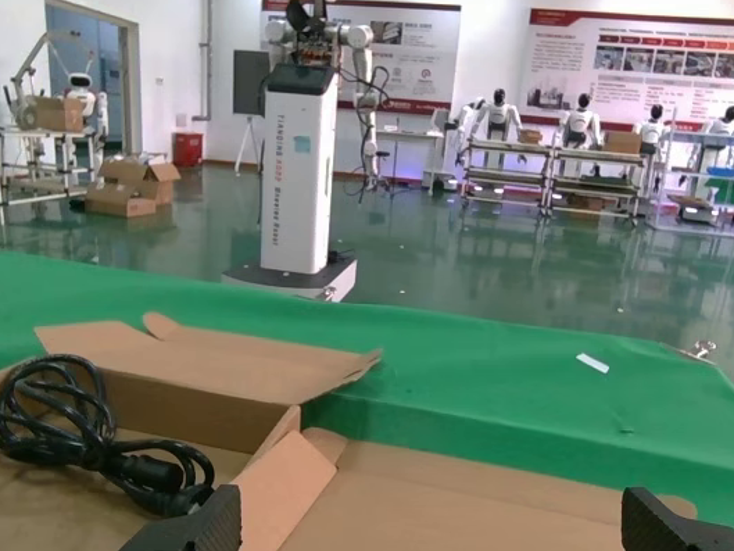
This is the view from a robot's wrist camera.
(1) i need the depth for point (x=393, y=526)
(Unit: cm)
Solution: about 37.7 cm
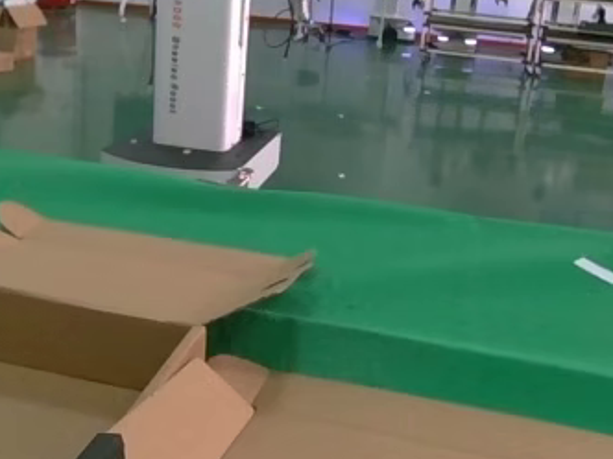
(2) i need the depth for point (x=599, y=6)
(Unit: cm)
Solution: about 558.5 cm
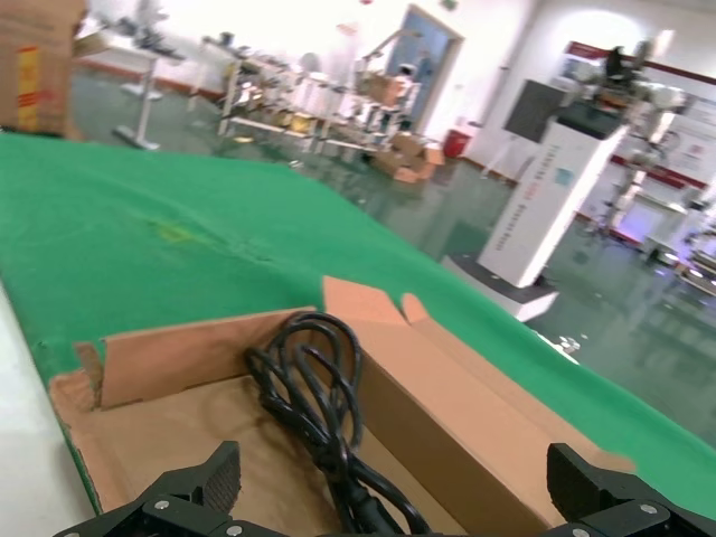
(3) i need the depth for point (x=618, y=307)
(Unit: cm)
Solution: about 361.6 cm
